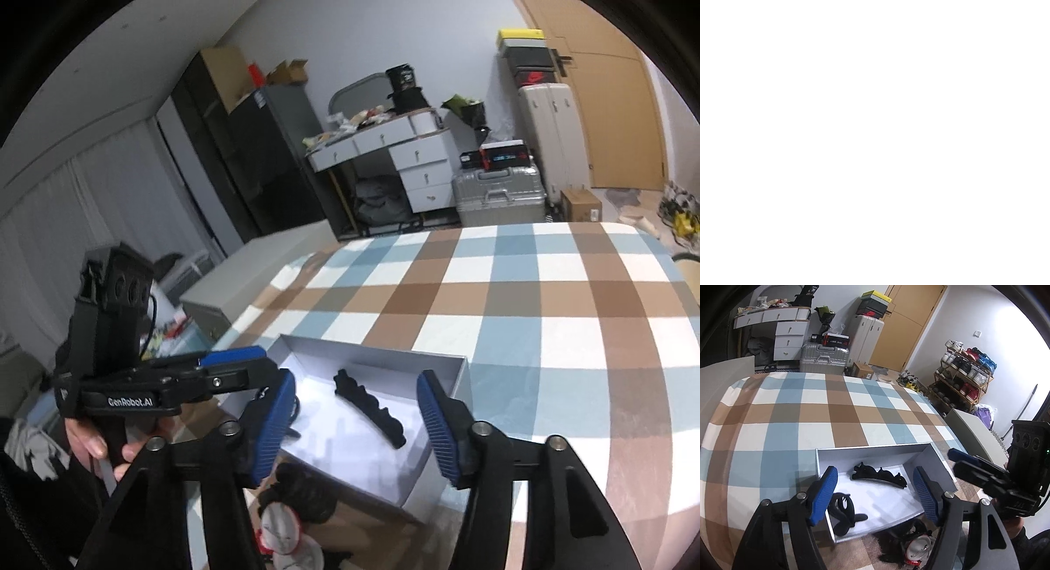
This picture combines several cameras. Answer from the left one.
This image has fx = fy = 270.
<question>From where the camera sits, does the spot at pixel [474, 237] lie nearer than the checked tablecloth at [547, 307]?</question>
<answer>no</answer>
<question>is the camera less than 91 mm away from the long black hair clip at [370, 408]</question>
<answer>no</answer>
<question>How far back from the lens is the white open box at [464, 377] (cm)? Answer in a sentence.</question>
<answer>The depth of the white open box at [464, 377] is 14.8 cm.</answer>
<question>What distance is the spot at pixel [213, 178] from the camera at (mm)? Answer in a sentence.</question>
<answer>The range from the camera to the spot at pixel [213, 178] is 2354 mm.</answer>
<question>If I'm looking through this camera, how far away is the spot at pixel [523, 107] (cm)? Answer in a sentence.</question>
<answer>The distance from the camera to the spot at pixel [523, 107] is 99.9 cm.</answer>
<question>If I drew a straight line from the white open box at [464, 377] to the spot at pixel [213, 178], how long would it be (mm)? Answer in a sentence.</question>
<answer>Measured point to point, the white open box at [464, 377] and the spot at pixel [213, 178] are 3056 mm apart.</answer>
